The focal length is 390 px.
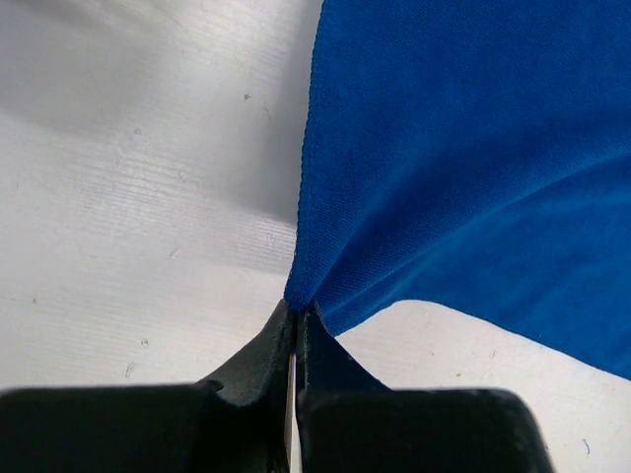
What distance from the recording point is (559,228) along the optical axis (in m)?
0.237

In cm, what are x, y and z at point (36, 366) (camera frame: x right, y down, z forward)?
(-16.7, 7.4, 22.2)

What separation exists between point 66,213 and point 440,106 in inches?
7.67

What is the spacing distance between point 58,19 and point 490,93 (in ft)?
0.662

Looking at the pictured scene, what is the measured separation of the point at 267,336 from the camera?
0.103 meters

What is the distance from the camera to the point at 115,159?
0.615 ft

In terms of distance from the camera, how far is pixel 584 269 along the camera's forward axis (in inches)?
10.06

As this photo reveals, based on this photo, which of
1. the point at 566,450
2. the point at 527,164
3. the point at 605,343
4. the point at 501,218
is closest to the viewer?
the point at 527,164

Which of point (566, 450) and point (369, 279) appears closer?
point (369, 279)

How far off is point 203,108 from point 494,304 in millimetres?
216

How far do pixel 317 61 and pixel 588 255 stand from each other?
214 millimetres

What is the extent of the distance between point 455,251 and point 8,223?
23.6 centimetres

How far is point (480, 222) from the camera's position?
0.711 feet

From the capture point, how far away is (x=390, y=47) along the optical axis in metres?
0.177

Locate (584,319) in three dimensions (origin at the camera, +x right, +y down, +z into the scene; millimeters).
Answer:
(192, 59, 278)

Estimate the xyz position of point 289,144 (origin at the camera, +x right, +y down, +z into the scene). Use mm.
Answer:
(-17, -50, 200)

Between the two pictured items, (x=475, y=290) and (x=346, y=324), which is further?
(x=475, y=290)

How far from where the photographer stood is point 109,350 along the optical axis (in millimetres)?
226

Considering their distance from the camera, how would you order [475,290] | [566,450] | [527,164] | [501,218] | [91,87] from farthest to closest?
[566,450]
[475,290]
[501,218]
[527,164]
[91,87]

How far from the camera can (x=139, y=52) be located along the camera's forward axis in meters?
0.172

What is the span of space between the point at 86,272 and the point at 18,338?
2.28 inches

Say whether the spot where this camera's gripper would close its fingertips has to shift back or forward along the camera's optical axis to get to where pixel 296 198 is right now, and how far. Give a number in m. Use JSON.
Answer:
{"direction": "forward", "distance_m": 0.063}

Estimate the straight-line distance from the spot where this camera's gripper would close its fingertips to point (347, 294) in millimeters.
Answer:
52

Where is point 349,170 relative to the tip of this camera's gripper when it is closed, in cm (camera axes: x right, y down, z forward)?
(2.1, -5.7, 3.3)

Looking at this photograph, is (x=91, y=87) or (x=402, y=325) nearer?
(x=91, y=87)

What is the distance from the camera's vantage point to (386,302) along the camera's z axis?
22.8cm

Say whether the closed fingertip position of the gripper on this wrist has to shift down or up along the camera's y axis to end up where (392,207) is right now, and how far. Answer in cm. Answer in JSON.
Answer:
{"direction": "up", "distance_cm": 4.1}
